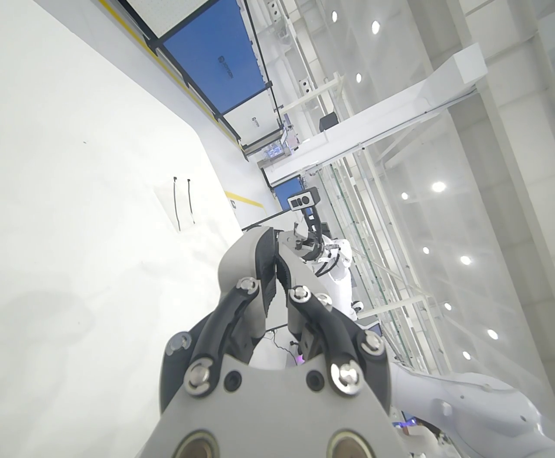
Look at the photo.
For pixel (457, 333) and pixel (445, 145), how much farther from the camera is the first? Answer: 3.0 feet.
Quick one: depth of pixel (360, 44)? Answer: 10.9 feet.
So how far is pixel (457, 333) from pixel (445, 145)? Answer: 11.4 feet.
